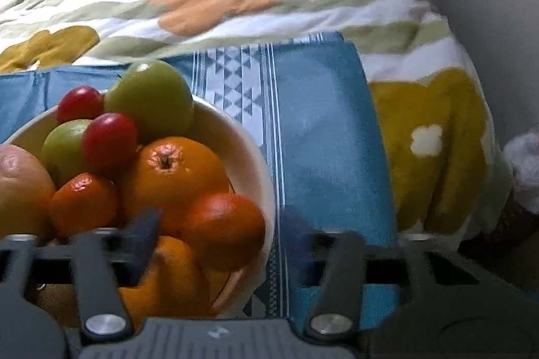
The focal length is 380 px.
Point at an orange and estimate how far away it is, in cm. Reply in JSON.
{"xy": [175, 169], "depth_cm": 19.0}
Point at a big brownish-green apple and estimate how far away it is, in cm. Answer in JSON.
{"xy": [150, 93], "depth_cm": 21.6}
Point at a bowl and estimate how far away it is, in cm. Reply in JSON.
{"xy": [216, 130], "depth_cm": 23.9}
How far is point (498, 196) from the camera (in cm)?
49.8
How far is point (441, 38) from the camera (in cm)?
55.5
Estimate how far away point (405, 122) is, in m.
0.479
